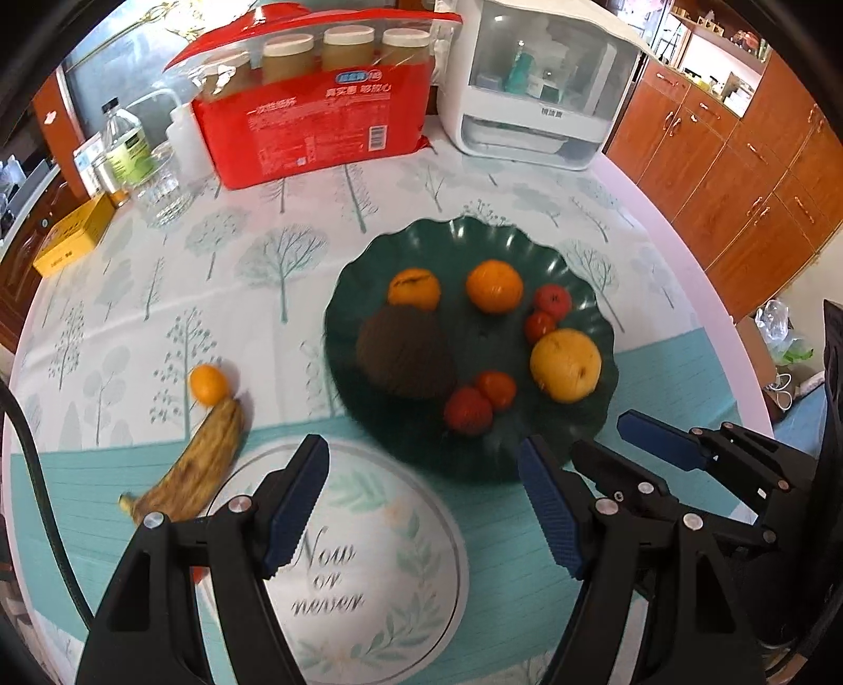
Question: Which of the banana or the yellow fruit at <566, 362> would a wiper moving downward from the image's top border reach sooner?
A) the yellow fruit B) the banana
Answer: A)

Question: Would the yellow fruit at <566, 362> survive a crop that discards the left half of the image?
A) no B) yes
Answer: B)

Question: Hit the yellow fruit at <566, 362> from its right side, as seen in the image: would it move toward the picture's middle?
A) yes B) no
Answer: A)

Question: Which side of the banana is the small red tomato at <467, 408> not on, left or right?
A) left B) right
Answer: A)

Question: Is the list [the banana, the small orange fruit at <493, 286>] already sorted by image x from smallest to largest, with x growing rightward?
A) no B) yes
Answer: B)

